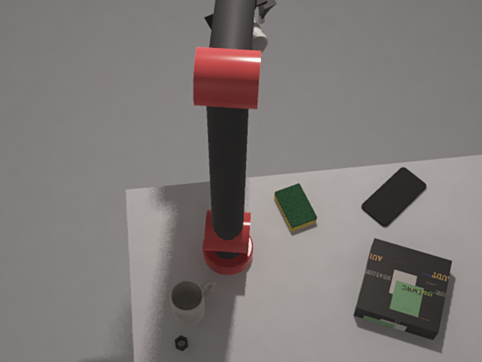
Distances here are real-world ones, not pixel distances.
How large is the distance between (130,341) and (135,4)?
55.07 inches

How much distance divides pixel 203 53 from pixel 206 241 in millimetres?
551

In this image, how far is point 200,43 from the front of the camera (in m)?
2.857

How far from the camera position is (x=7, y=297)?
231.2cm

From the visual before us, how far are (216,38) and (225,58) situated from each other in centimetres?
7.1

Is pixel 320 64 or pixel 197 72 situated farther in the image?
pixel 320 64

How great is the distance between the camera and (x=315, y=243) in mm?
1614

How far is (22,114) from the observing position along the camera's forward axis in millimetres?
2671

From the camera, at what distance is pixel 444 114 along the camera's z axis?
270.4 cm

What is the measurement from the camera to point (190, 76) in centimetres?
277.3

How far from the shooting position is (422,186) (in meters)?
1.684

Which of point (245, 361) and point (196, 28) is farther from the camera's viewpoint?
point (196, 28)

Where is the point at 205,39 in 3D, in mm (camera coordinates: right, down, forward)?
(-141, -555, 2867)

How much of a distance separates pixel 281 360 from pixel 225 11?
0.732m

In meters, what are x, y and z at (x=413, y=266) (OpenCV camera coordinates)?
(0.363, 0.180, 1.540)

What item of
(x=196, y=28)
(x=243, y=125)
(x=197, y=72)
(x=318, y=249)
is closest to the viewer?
(x=197, y=72)

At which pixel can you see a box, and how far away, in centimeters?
(404, 289), 151.4 centimeters

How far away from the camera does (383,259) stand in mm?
1548
